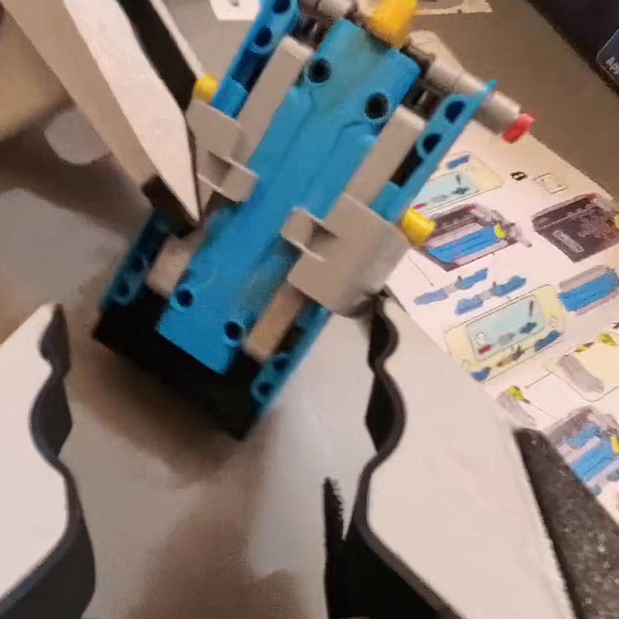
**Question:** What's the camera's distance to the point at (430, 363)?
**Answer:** Roughly 110mm.

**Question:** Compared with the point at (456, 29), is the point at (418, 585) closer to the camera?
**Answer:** Yes.

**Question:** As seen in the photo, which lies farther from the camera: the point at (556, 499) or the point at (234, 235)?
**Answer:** The point at (234, 235).

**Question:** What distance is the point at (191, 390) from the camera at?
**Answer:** Roughly 148mm.

